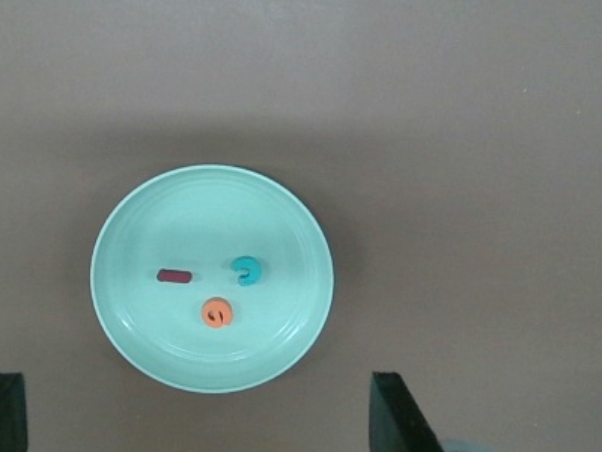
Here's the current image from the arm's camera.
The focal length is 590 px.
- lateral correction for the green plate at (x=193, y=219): Left
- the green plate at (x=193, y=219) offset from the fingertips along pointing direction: 321 mm
